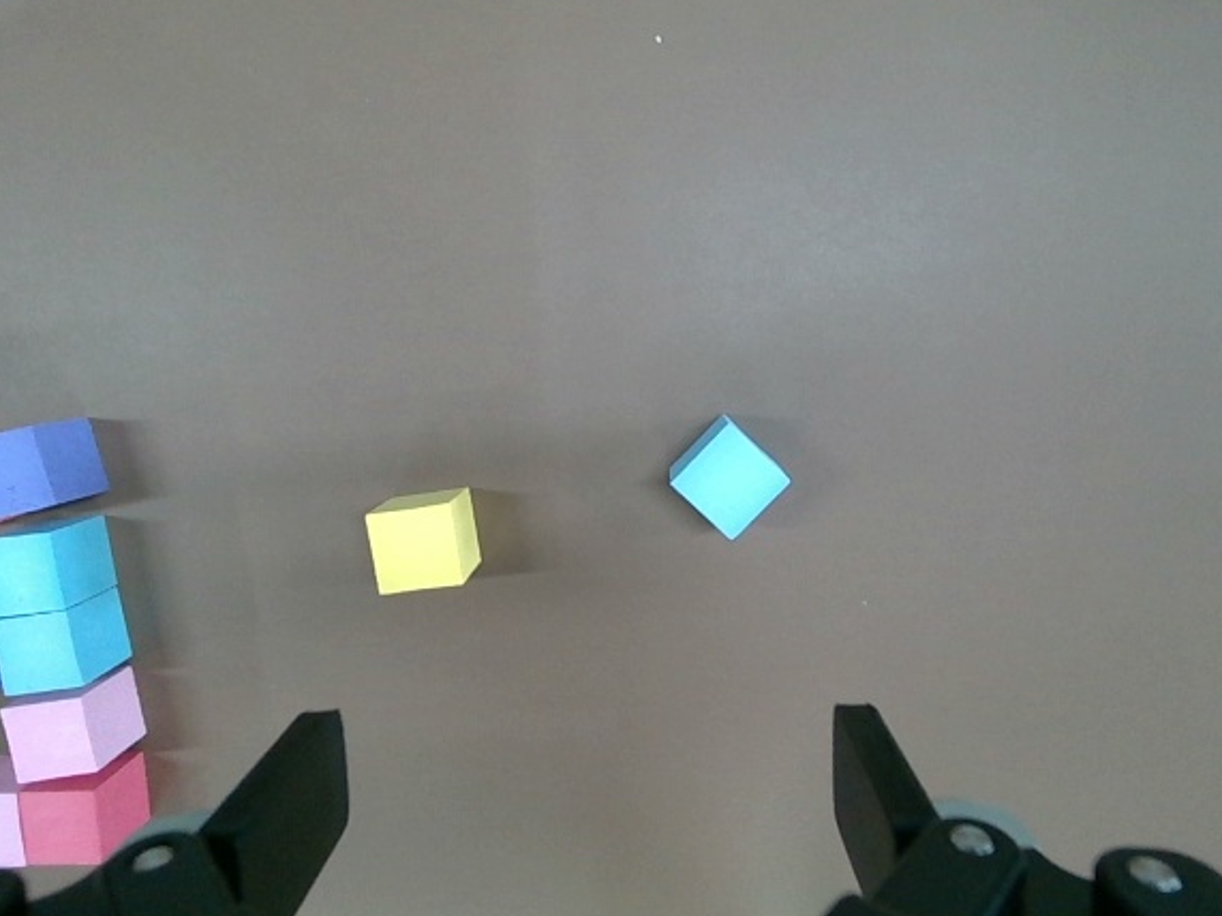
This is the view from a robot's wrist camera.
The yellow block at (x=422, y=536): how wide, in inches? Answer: Best guess: 3.0 in.
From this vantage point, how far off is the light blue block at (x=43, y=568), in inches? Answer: 23.7 in or so.
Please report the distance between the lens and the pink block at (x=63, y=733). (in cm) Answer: Close to 61.3 cm.
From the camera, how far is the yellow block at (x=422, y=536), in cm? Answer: Close to 58.7 cm.
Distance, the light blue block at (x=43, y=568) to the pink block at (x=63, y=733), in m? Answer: I get 0.126 m.
